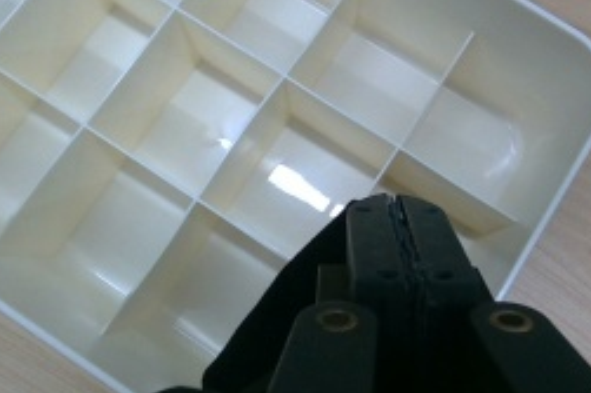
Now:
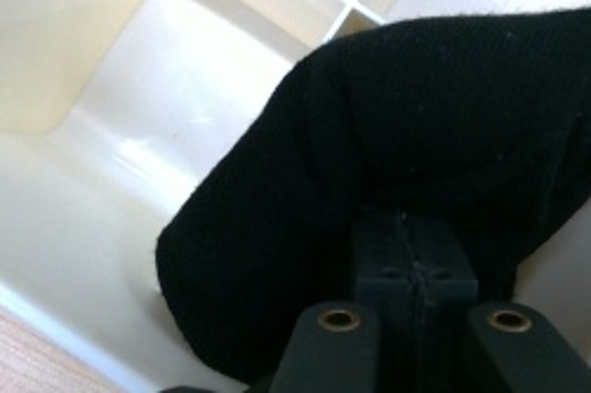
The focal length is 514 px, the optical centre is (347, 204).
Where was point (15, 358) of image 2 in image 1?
out of view
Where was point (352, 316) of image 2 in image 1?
on the gripper
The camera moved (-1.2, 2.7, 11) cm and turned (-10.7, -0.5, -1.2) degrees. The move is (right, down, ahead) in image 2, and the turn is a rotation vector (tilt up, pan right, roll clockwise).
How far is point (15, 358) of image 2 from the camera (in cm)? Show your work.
Match in image 1: out of view, so can't triangulate
Estimated depth ≈ 14.2 cm
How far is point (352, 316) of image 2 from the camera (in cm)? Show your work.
Match in image 1: it moves with the camera, so can't triangulate
Estimated depth ≈ 7.0 cm
